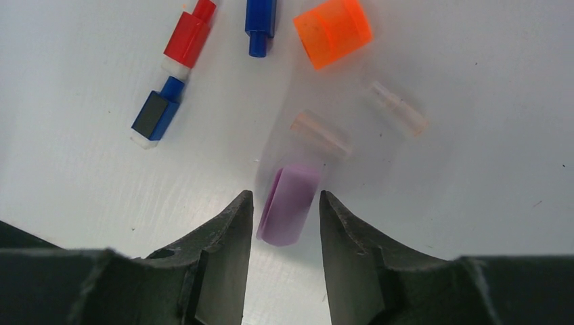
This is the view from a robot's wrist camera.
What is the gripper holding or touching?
A pinkish-purple piece is between its fingers, though it isn't clear whether they are gripping it.
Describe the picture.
Two black gripper fingers are over a pale surface with a pinkish-purple piece, an orange piece, two translucent pieces, and several small red and blue items.
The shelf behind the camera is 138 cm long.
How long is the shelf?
The shelf is 138 cm long.
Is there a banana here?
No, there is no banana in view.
Check whether the point at (196, 105) lies at a greater depth than the orange cap located at (332, 32). Answer in JSON.
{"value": true}
Where along the depth axis is the point located at (290, 210), counting from the camera, in m? A rough figure will do. Answer in JSON.
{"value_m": 0.15}
